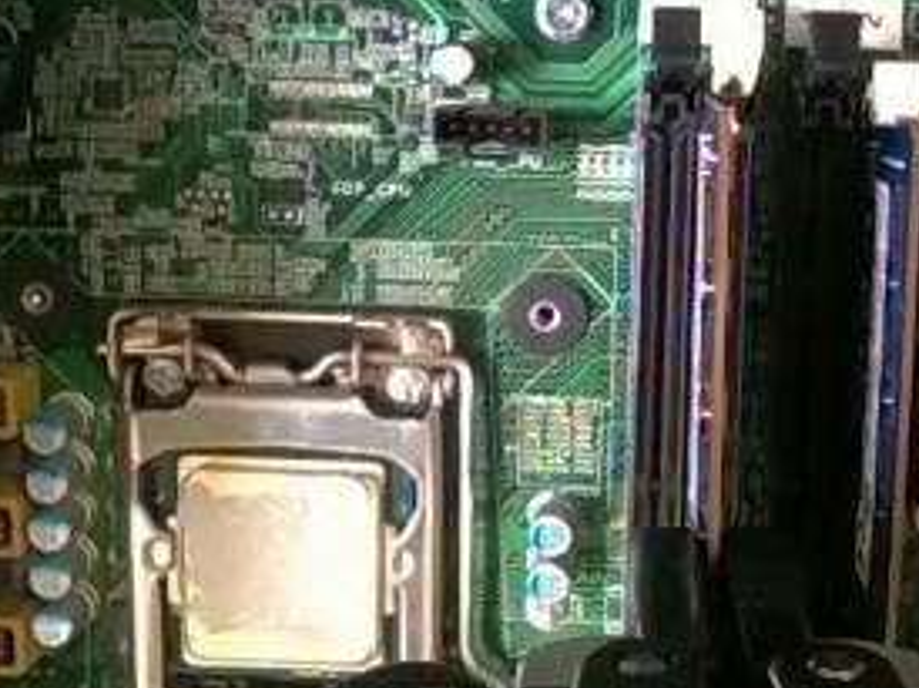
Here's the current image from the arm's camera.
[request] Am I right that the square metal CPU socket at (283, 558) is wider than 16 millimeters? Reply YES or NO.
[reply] YES
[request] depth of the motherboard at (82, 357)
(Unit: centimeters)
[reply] 19.5 centimeters
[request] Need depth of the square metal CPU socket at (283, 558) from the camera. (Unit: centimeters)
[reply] 19.4 centimeters
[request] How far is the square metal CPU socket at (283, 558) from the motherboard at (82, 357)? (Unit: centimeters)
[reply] 4.2 centimeters
